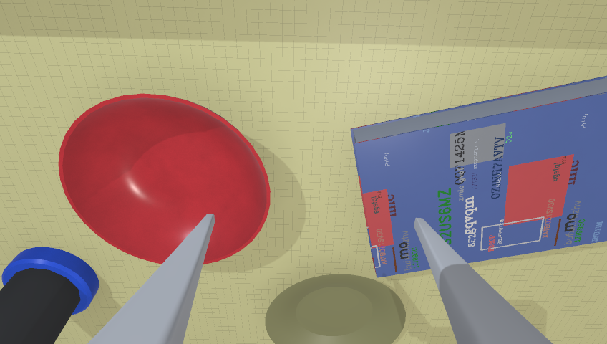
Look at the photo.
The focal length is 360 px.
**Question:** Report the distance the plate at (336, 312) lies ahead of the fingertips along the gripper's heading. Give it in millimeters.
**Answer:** approx. 166 mm

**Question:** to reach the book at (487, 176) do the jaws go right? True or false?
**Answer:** true

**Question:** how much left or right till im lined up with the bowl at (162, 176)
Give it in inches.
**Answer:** left 5.1 in

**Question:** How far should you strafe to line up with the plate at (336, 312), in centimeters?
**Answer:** right 3.7 cm

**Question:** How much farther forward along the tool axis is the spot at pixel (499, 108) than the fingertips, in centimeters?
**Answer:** approx. 15.9 cm

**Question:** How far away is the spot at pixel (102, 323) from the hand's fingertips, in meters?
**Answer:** approx. 0.433 m

